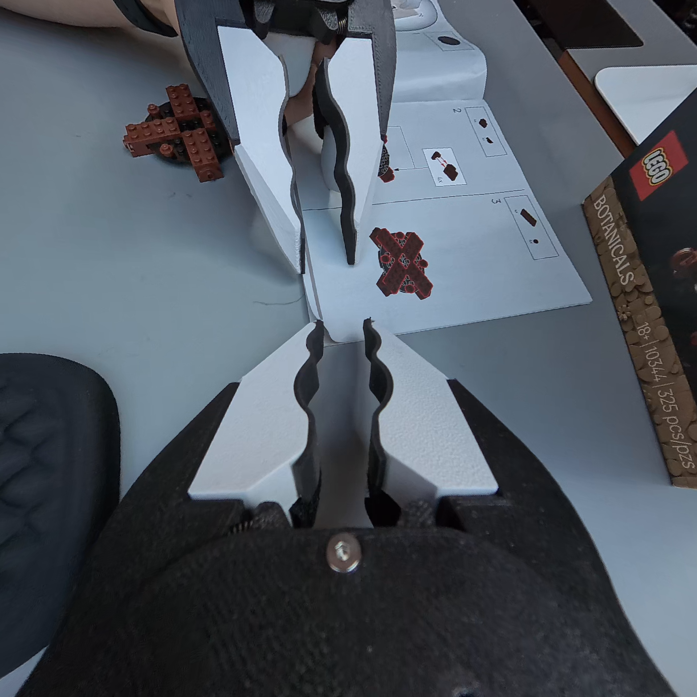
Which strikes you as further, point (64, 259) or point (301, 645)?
point (64, 259)

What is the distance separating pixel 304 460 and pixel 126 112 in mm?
285

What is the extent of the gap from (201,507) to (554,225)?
0.846 feet

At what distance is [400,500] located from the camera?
0.240 ft

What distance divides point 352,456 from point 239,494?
8.9cm

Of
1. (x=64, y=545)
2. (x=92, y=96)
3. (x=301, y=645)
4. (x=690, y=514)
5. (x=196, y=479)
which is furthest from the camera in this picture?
(x=92, y=96)

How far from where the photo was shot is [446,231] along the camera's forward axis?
0.647 ft

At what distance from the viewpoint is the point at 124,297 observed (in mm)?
164

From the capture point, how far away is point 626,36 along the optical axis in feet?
0.99

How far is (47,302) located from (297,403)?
17.1 centimetres

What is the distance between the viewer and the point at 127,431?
0.14 meters

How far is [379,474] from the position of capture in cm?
7.5

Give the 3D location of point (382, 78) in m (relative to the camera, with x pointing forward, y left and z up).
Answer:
(0.145, -0.017, 0.134)

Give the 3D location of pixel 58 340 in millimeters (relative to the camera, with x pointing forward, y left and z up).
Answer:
(153, 151, 4)

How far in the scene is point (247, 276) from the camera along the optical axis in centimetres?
17.5

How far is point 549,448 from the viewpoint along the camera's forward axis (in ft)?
0.50

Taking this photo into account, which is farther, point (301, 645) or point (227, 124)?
point (227, 124)

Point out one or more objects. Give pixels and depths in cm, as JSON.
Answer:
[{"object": "real partial build", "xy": [177, 132], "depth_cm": 19.5}, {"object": "lego box", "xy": [648, 301], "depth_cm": 16.5}, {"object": "bare grey desk", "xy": [113, 264], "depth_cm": 17.0}]
